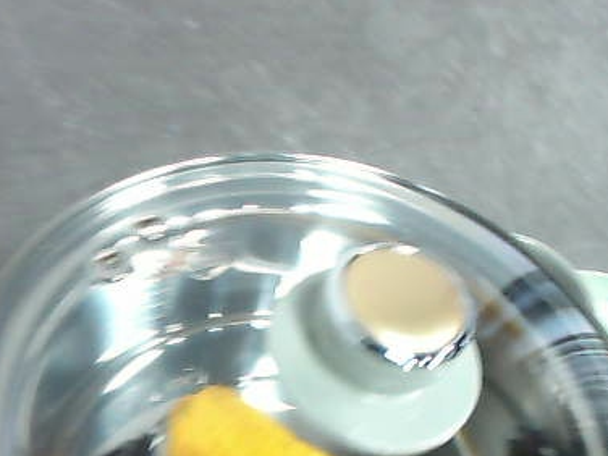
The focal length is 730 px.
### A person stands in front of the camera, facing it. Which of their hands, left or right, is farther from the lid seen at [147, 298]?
left

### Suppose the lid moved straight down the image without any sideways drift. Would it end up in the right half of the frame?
no

